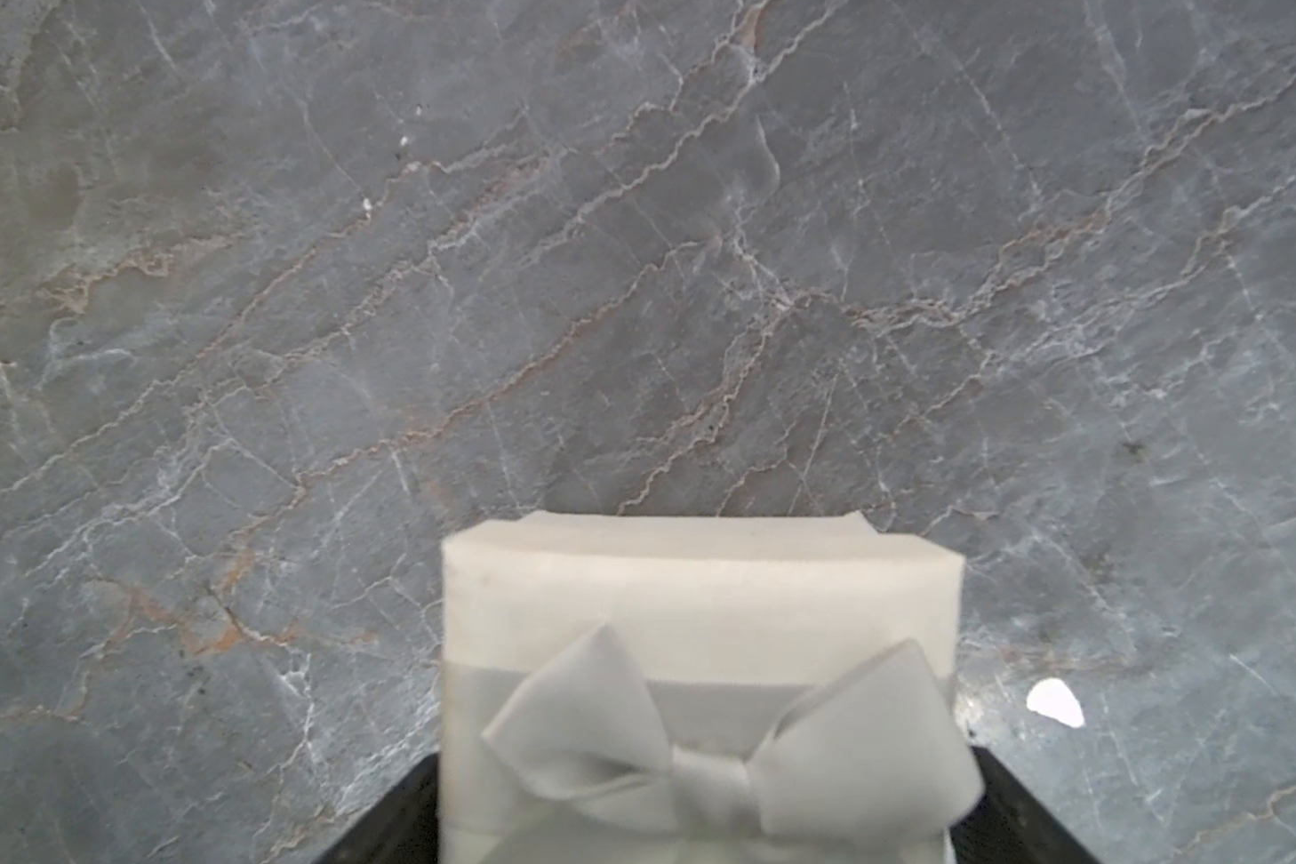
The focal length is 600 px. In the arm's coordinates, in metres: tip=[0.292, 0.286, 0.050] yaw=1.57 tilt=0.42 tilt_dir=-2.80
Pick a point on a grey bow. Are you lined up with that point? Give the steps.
Grey bow: at (732, 764)
Spot straight below the gripper: (695, 795)
Gap right in the image ≈ 0.007 m
Gap up in the image ≈ 0.015 m
Image right, in the arm's axes = (cos(yaw), sin(yaw)) = (cos(1.57), sin(1.57)) = (0.001, 1.000)
Image up, in the arm's axes = (-sin(yaw), cos(yaw)) = (-1.000, 0.001)
Move = gap right · image right + gap up · image up = 0.007 · (0.001, 1.000) + 0.015 · (-1.000, 0.001) = (-0.015, 0.007) m
Goal = tip + move = (0.292, 0.286) + (-0.015, 0.007) = (0.277, 0.293) m
Distance to move = √((-0.015)² + 0.007²) = 0.017 m
Lined up (within 0.02 m)? 0.017 < 0.02, so yes
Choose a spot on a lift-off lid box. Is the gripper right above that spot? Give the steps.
Lift-off lid box: at (699, 599)
Spot straight below the gripper: (695, 795)
Gap right in the image ≈ 0.001 m
Gap up in the image ≈ 0.033 m
Image right, in the arm's axes = (cos(yaw), sin(yaw)) = (cos(1.57), sin(1.57)) = (0.001, 1.000)
Image up, in the arm's axes = (-sin(yaw), cos(yaw)) = (-1.000, 0.001)
Move = gap right · image right + gap up · image up = 0.001 · (0.001, 1.000) + 0.033 · (-1.000, 0.001) = (-0.033, 0.001) m
Goal = tip + move = (0.292, 0.286) + (-0.033, 0.001) = (0.259, 0.287) m
Distance to move = √((-0.033)² + 0.001²) = 0.033 m
Lined up (within 0.02 m)? 0.033 ≥ 0.02, so no
